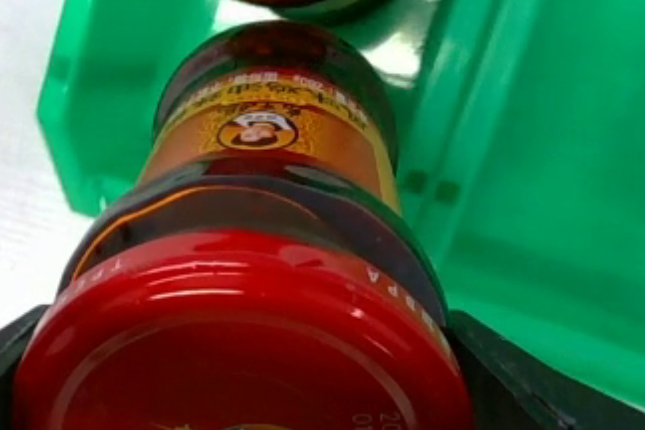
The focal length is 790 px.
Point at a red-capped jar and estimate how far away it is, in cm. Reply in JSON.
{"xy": [245, 425], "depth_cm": 10.6}
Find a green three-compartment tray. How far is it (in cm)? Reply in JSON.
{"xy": [632, 46], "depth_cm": 27.5}
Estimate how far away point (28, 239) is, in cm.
33.5
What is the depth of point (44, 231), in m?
0.333
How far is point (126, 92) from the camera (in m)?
0.274
